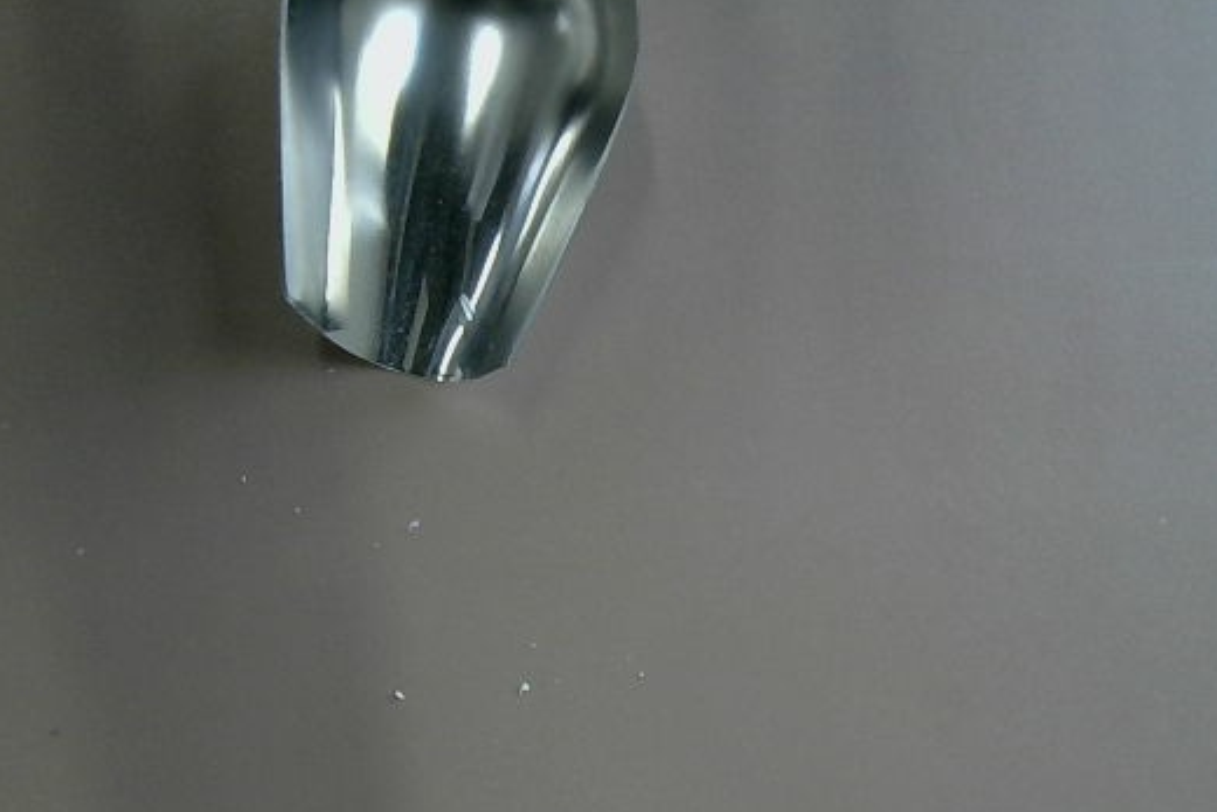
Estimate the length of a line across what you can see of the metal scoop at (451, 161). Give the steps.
Real size ≈ 9.0 cm
Opposite edges: (279, 161), (602, 161)
Apparent size = 602 − 279 = 323 px
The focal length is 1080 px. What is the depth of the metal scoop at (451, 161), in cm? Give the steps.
Distance from the camera = focal length × real size / apparent size = 1080 × 9.0 / 323 = 30.1 cm
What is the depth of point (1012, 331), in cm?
35.9
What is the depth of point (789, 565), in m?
0.36
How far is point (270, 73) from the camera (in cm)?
32.9
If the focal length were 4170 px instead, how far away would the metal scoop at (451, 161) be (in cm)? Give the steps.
Distance from the camera = focal length × real size / apparent size = 4170 × 9.0 / 323 = 116.2 cm
